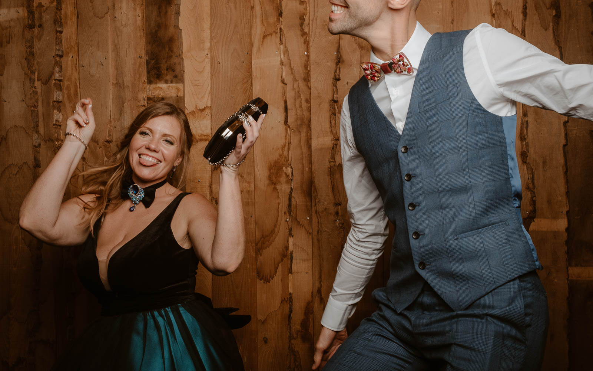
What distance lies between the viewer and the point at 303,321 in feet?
6.21

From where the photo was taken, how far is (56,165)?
56.6 inches

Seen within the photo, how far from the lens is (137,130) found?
1.64 meters

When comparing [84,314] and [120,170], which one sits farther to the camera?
[84,314]

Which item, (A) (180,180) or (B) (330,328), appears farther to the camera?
(A) (180,180)

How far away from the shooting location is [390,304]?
122cm

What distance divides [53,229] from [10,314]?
95 cm

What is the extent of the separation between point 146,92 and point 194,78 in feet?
0.85

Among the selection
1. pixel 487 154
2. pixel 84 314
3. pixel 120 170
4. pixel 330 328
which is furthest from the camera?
pixel 84 314

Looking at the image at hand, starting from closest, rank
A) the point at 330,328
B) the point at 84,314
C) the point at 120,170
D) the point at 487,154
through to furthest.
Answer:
the point at 487,154, the point at 330,328, the point at 120,170, the point at 84,314

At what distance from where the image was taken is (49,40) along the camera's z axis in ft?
6.79

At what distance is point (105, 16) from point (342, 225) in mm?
1583

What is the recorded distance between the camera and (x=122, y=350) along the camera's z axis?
128 centimetres

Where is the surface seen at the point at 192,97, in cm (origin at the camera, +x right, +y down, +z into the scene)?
(-50, -43, 196)

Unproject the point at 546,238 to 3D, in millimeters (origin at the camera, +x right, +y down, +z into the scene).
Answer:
(1063, 226, 1716)

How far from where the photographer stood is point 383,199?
1282 mm

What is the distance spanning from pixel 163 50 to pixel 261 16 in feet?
1.69

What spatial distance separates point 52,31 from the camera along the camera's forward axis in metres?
2.07

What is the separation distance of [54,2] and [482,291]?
7.68 ft

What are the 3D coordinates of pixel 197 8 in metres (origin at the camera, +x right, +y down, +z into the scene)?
(-0.48, -0.86, 1.97)

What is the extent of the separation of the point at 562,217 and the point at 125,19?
2229 mm

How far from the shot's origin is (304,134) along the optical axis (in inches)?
74.6

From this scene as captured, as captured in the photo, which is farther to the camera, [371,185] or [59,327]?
[59,327]
